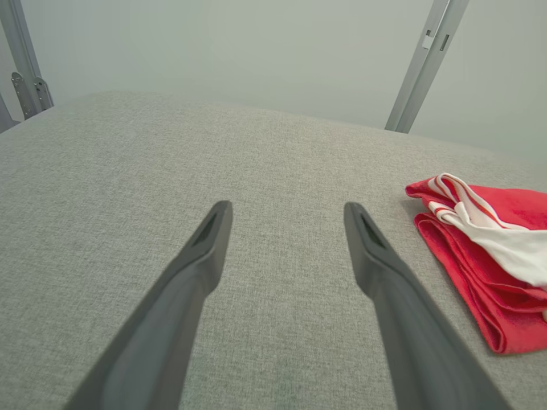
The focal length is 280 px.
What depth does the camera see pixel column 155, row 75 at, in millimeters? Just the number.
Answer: 720
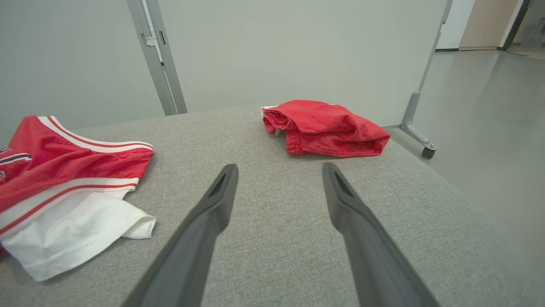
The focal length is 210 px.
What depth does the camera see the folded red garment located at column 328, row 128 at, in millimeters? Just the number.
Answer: 271
